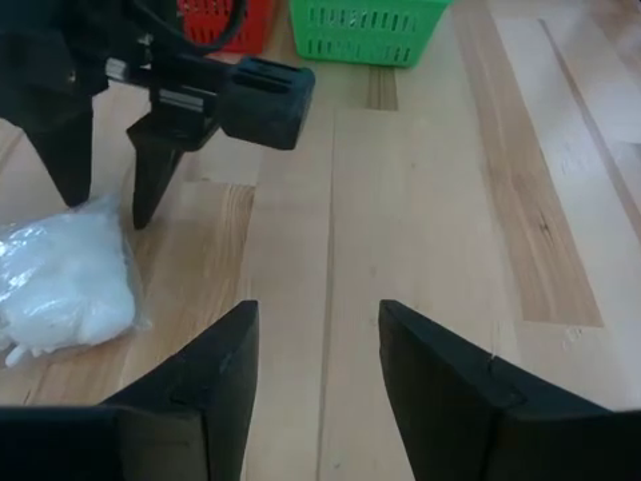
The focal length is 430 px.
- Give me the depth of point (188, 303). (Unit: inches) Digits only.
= 8.1
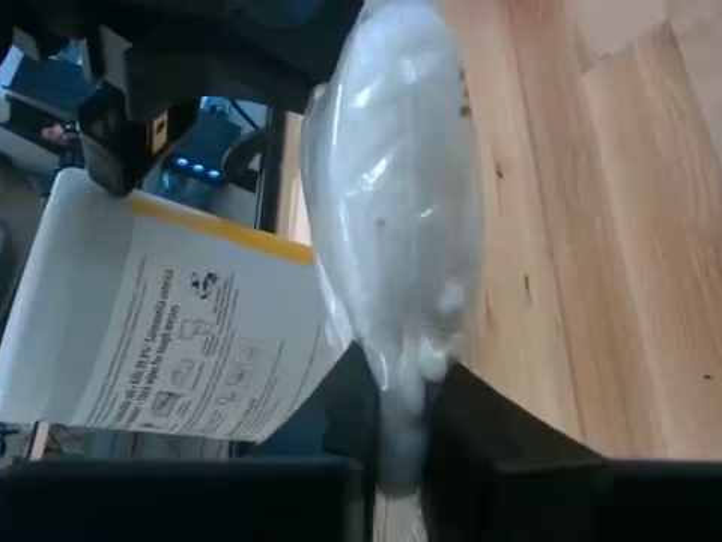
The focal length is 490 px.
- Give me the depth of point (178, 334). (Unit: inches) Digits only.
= 7.2
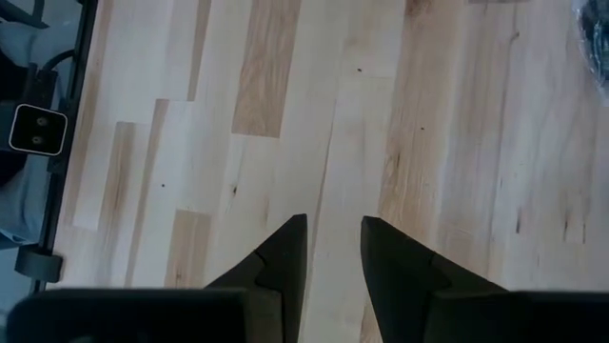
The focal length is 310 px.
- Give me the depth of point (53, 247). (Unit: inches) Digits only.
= 12.5
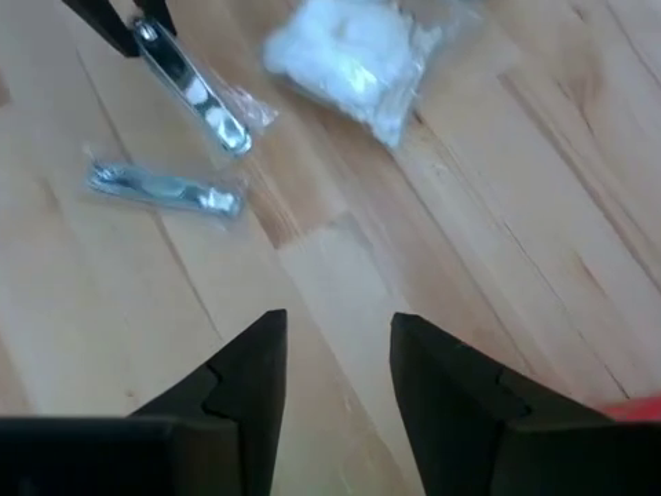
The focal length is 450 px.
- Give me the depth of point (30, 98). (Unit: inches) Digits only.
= 9.3
